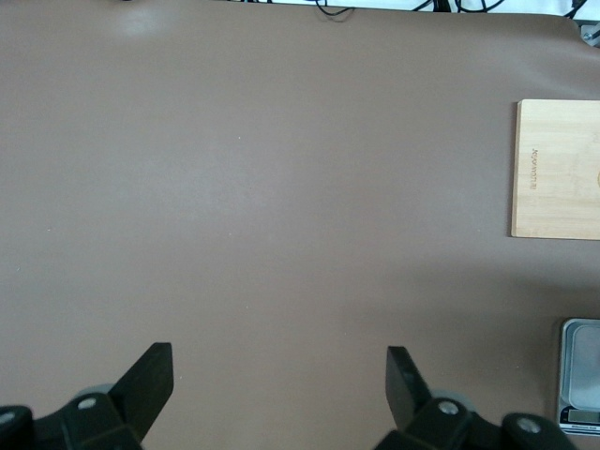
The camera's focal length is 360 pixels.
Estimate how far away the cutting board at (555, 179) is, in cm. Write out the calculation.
Physical size ≈ 24.0 cm
Edge pixels: (555, 100), (555, 237)
Size in pixels = 237 − 100 = 137 px
Distance from the camera = focal length × physical size ÷ size in pixels = 360 × 24.0 ÷ 137 = 63.1 cm
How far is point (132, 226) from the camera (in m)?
0.674
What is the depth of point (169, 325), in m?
0.676
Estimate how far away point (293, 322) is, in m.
0.666
